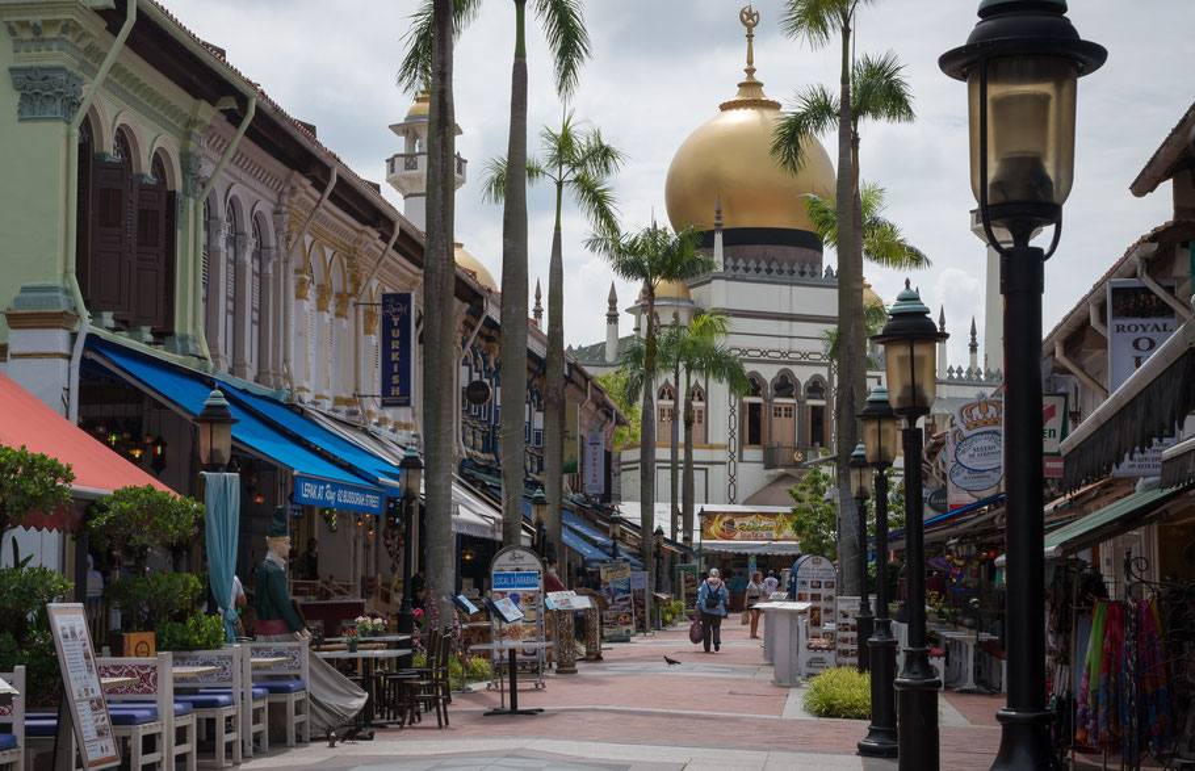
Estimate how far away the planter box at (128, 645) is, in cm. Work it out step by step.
Opposite edges: (108, 644), (156, 644)
Actual size ~ 37.6 cm
Apparent size = 156 - 108 = 48 px
Focal length ~ 1570 px
Depth = focal length * actual size / apparent size = 1570 * 37.6 / 48 = 1229.8 cm
